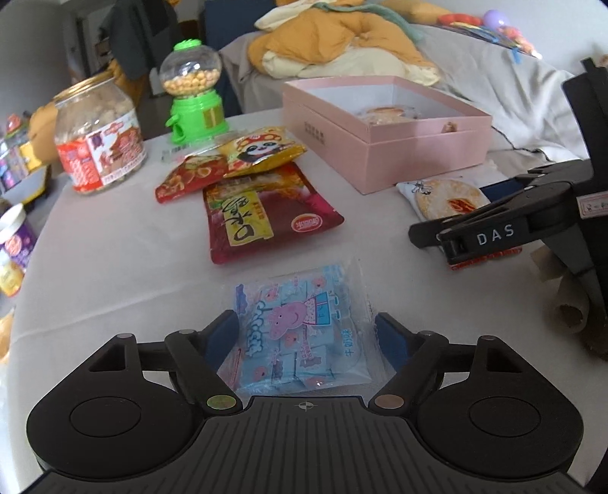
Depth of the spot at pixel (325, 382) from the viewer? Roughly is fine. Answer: Roughly 0.11 m
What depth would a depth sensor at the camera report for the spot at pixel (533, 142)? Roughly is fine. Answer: Roughly 0.61 m
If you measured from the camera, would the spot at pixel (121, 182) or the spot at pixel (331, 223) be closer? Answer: The spot at pixel (331, 223)
